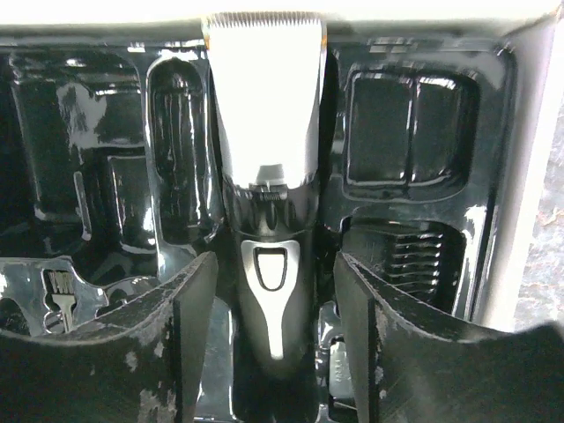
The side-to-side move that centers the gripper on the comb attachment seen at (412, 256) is 6cm to the right.
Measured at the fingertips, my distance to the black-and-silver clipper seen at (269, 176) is 4cm.
